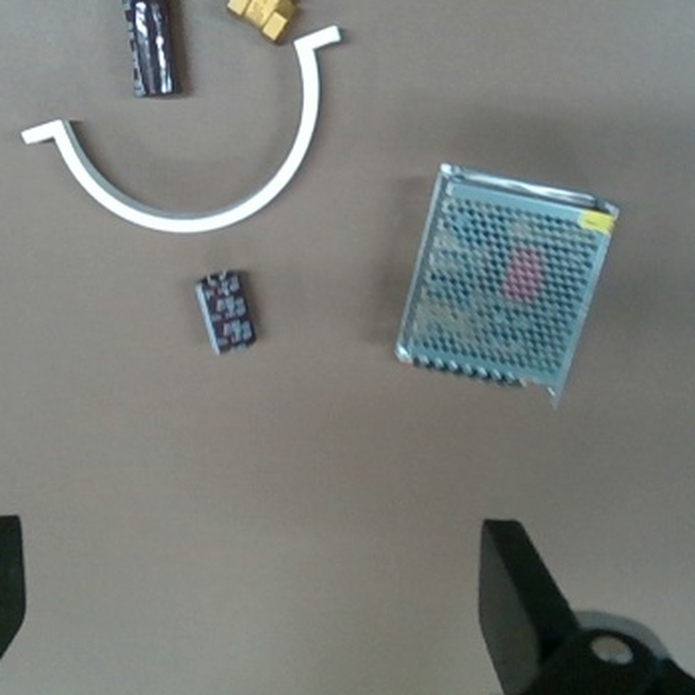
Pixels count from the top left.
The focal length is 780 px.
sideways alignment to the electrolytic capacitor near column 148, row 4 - 77 mm left.
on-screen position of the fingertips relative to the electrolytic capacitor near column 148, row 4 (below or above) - Below.
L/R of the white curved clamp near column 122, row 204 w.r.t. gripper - Left.
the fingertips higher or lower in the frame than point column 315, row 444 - Lower.
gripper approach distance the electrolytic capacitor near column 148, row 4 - 295 mm.
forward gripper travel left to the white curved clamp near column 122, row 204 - 316 mm.
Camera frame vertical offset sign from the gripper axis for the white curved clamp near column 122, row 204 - Up.
